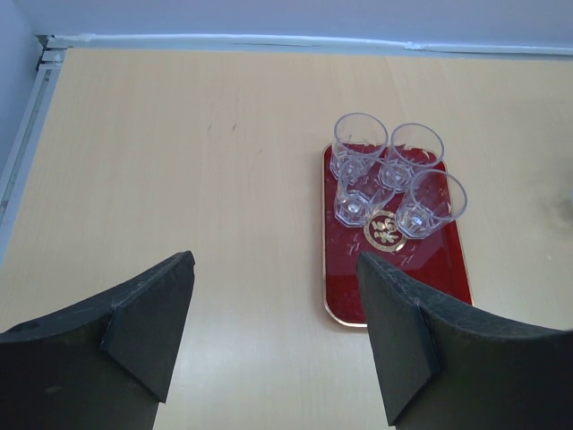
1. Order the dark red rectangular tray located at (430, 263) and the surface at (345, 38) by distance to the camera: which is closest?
the dark red rectangular tray located at (430, 263)
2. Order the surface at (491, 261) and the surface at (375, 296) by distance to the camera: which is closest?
the surface at (375, 296)
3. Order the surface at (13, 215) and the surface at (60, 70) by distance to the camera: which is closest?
the surface at (13, 215)
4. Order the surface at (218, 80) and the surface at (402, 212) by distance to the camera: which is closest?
the surface at (402, 212)
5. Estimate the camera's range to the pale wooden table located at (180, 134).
465 mm
